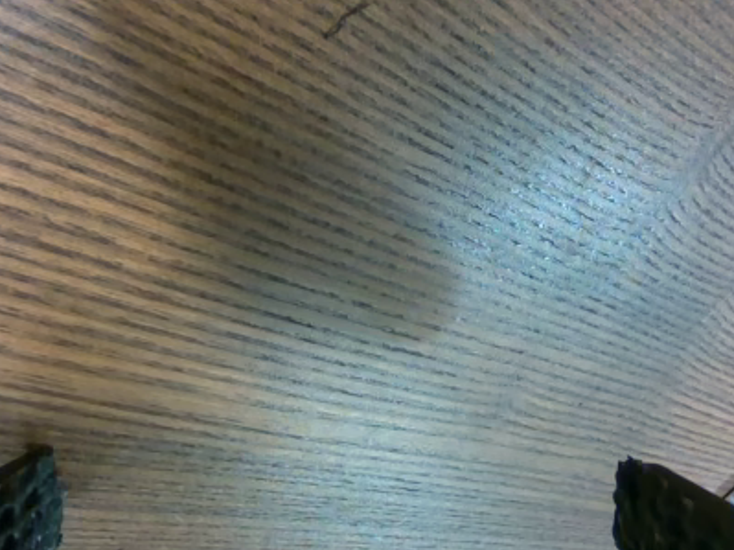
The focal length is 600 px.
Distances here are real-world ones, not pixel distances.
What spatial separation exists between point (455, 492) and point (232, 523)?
5.2 centimetres

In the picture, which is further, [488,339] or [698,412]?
[698,412]

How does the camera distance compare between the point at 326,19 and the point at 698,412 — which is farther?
the point at 698,412

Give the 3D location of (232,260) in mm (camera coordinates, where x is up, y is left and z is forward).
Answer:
(2, 20, 88)

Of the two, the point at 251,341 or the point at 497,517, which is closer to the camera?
the point at 251,341

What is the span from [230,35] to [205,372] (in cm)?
5.2

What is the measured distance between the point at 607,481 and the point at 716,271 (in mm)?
65

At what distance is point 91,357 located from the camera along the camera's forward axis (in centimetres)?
8.8

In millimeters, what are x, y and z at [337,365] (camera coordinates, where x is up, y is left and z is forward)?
(-16, 5, 106)

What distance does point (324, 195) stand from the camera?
0.288ft

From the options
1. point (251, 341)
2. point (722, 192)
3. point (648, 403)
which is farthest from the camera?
point (648, 403)

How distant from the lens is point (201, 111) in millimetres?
75

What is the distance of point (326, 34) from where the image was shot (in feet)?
0.249

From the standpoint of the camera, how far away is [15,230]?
0.245 feet

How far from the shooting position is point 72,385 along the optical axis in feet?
0.293

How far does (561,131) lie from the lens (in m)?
0.097

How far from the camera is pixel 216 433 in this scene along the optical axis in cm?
10.4

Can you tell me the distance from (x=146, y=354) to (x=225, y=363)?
0.50 inches

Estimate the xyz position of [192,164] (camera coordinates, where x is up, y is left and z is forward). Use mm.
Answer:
(15, 23, 78)

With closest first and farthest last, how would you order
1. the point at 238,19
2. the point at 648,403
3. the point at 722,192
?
the point at 238,19 → the point at 722,192 → the point at 648,403

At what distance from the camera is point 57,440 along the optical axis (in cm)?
9.4

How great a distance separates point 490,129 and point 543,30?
0.051 ft
